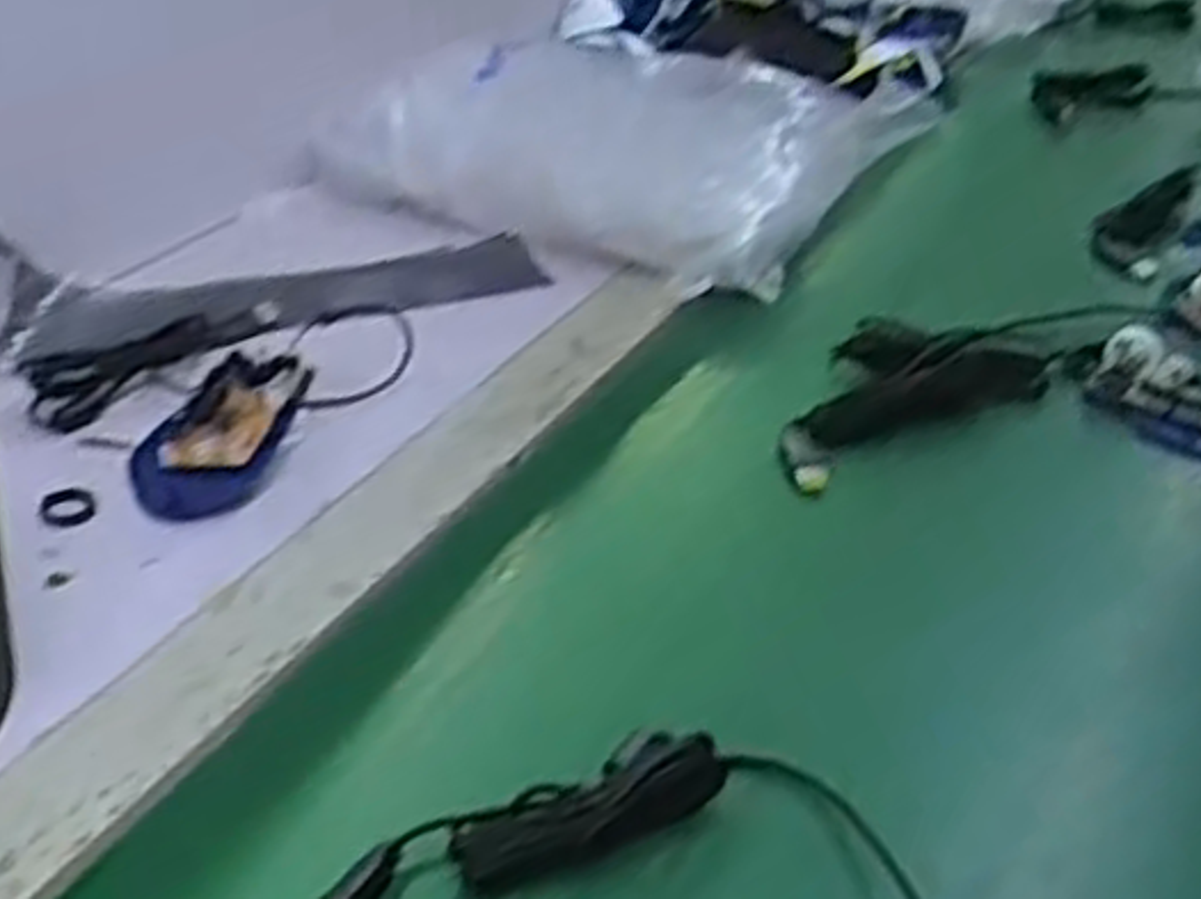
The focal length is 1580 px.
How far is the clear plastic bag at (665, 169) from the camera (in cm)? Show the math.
Edge pixels: (314, 153), (939, 107)
Actual span ≈ 41.7 cm
Span in the image = √((939 - 314)² + (153 - 107)²) = 627 px
Depth = focal length · actual span / span in the image = 1580 · 41.7 / 627 = 105.1 cm
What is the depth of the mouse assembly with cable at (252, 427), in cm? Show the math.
Edge pixels: (139, 505), (388, 306)
Actual span ≈ 15.7 cm
Span in the image = √((388 - 139)² + (505 - 306)²) = 319 px
Depth = focal length · actual span / span in the image = 1580 · 15.7 / 319 = 77.8 cm
